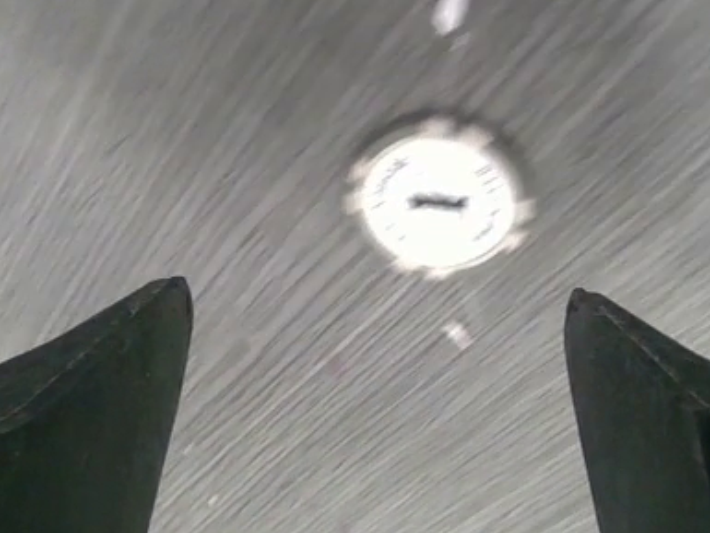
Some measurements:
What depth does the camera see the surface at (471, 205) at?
Around 17.4 cm.

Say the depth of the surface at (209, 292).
Around 20.7 cm.

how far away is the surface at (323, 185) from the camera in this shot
Around 17.9 cm.

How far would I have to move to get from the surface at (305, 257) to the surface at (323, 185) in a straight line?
Around 2.2 cm.

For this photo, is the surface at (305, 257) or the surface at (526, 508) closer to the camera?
The surface at (305, 257).

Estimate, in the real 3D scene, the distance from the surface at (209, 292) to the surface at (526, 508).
Around 11.1 cm.

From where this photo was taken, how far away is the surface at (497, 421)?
Around 21.4 cm.

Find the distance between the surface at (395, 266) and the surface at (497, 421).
Around 5.6 cm.

